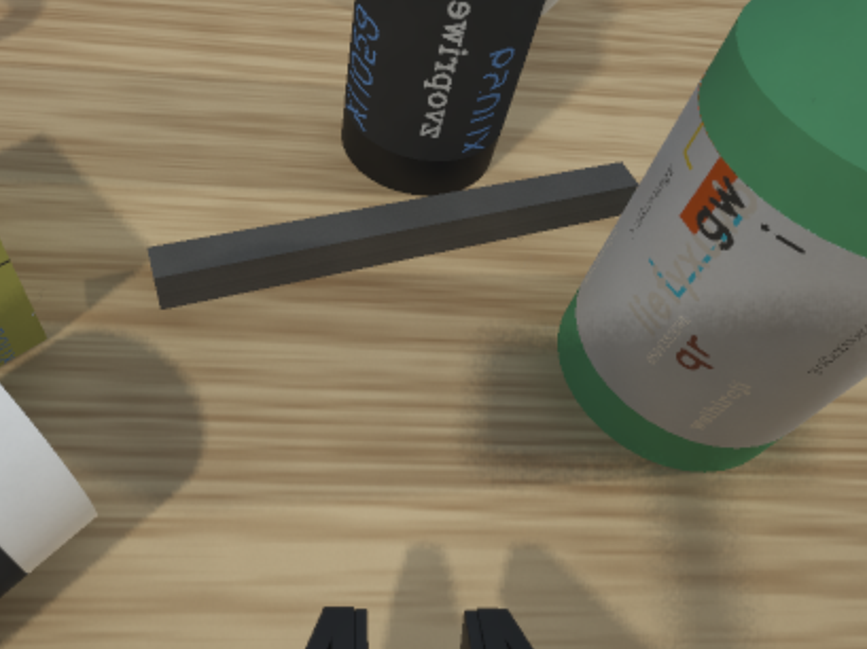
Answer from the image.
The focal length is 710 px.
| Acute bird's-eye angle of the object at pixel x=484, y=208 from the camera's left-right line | 22° |
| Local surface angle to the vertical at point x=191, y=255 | 90° |
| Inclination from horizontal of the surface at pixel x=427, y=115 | 90° |
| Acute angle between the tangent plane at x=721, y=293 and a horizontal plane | 90° |
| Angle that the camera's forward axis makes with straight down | 36° |
